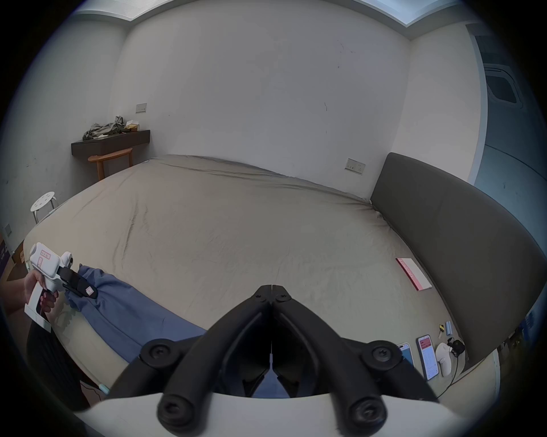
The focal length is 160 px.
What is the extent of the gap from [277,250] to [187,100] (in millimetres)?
1467

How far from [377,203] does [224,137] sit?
1401 mm

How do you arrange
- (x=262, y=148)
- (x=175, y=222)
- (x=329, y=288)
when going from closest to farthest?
(x=329, y=288) → (x=175, y=222) → (x=262, y=148)

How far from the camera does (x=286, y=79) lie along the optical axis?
3.071 feet

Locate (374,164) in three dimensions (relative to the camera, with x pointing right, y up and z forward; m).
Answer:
(0.887, 0.478, 1.196)

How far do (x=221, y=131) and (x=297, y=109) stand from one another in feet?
2.12

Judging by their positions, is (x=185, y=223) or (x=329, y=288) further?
(x=185, y=223)

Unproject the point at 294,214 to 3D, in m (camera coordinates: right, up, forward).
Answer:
(0.101, 0.020, 0.771)

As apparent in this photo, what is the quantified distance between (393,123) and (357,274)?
135.2 centimetres

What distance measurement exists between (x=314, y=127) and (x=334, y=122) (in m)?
0.17

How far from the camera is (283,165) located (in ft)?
4.24

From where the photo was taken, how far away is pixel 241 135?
1195mm

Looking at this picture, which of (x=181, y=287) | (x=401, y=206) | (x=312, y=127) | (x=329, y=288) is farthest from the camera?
(x=312, y=127)

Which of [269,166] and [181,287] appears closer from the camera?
[181,287]

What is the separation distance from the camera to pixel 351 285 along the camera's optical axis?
0.45 metres

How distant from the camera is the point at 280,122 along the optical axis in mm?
1122

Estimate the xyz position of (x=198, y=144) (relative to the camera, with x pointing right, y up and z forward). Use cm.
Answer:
(-66.5, 66.1, 124.6)

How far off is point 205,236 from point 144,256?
210 mm

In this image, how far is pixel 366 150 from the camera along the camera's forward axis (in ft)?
3.77

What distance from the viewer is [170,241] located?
0.44m

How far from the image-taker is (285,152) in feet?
4.06

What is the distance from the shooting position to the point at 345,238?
68.3 centimetres

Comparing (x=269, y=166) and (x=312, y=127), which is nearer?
(x=312, y=127)
